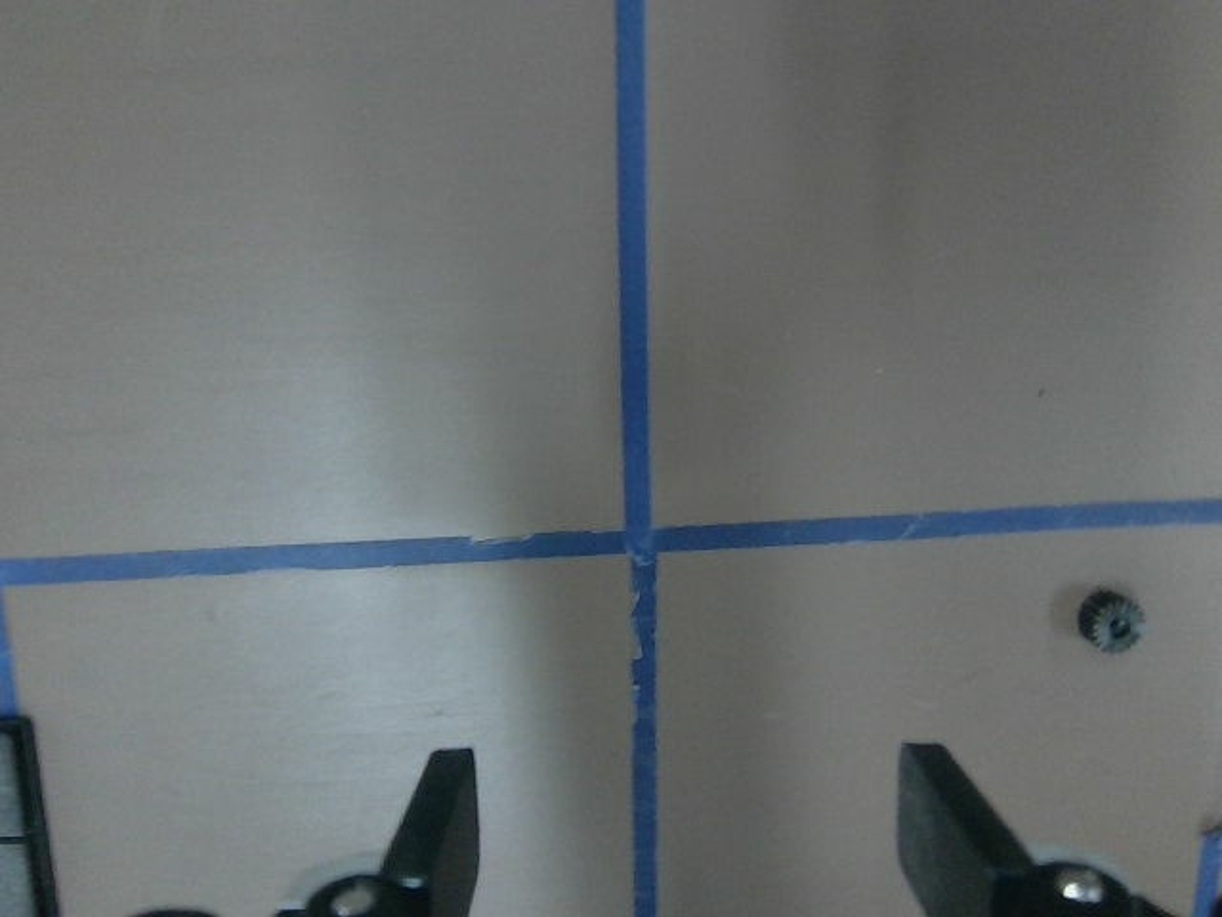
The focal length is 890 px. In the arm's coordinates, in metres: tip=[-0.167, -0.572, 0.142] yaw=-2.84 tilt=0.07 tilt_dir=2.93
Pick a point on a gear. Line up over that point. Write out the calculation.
Gear: pixel (1110, 619)
Spot straight below the gripper: (628, 559)
Gap right in the picture ≈ 0.175 m
Gap up in the picture ≈ -0.026 m
Picture right, in the arm's axes = (cos(yaw), sin(yaw)) = (cos(-2.84), sin(-2.84)) = (-0.955, -0.297)
Picture up, in the arm's axes = (-sin(yaw), cos(yaw)) = (0.297, -0.955)
Move = gap right × picture right + gap up × picture up = 0.175 × (-0.955, -0.297) + (-0.026) × (0.297, -0.955) = (-0.175, -0.027) m
New position = tip + move = (-0.167, -0.572) + (-0.175, -0.027) = (-0.342, -0.599) m
Length of the move = √((-0.175)² + (-0.027)²) = 0.177 m
Lined up before the move (within 0.02 m)? 0.177 ≥ 0.02, so no
